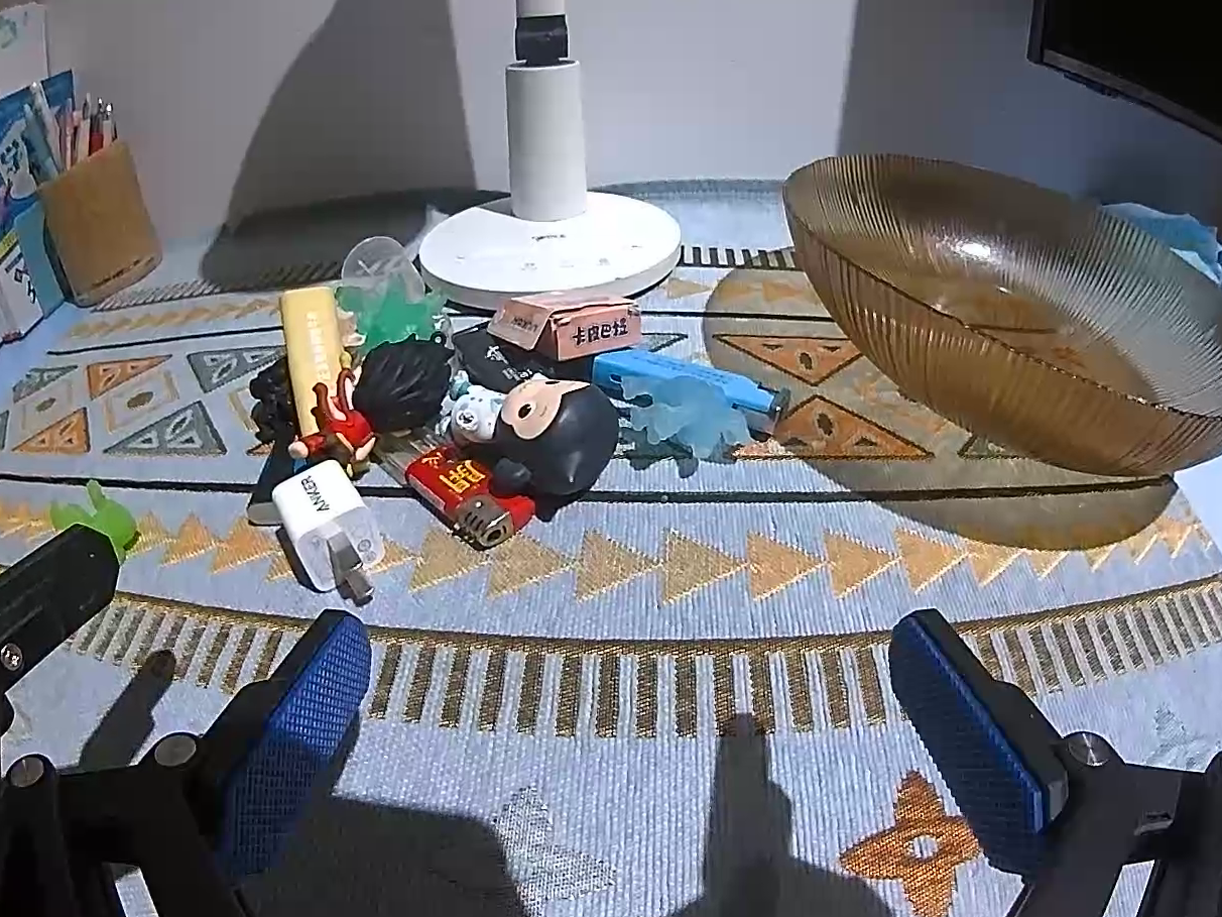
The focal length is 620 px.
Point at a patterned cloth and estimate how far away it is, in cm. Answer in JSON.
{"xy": [637, 784], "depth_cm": 13.8}
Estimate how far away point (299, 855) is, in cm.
11.5
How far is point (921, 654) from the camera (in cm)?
9.2
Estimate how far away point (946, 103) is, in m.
0.376
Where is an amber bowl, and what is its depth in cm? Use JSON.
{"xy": [1047, 325], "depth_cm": 31.4}
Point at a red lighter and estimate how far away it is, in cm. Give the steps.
Location: (442, 475)
Edges: (448, 522), (486, 468)
Apparent size = √((486 - 448)² + (522 - 468)²) = 66 px
Physical size ≈ 2.3 cm
Depth = focal length × physical size / apparent size = 620 × 2.3 / 66 = 21.6 cm
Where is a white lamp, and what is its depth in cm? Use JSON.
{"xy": [559, 233], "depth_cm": 35.6}
